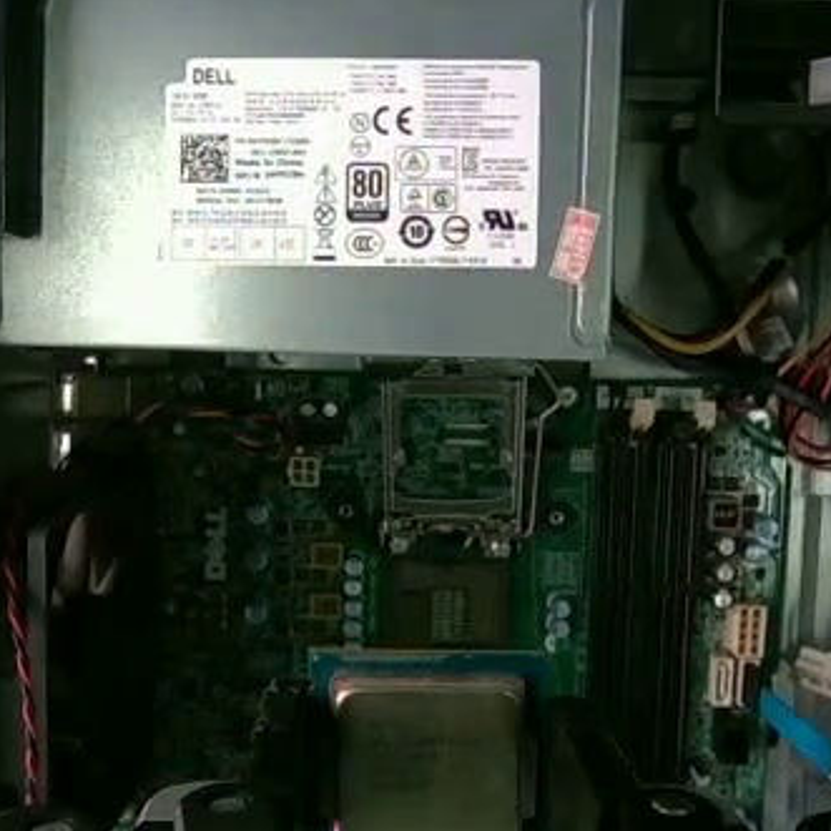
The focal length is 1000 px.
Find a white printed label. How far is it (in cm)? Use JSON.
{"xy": [365, 164], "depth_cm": 20.7}
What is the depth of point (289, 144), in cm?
20.7
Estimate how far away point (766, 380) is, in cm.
31.8
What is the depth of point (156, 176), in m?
0.21
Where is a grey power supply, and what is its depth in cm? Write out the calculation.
Location: (96, 171)
Edge pixels: (42, 156), (614, 168)
Apparent size = sqrt((614 - 42)^2 + (168 - 156)^2) = 572 px
Actual size ≈ 12.0 cm
Depth = focal length * actual size / apparent size = 1000 * 12.0 / 572 = 21.0 cm
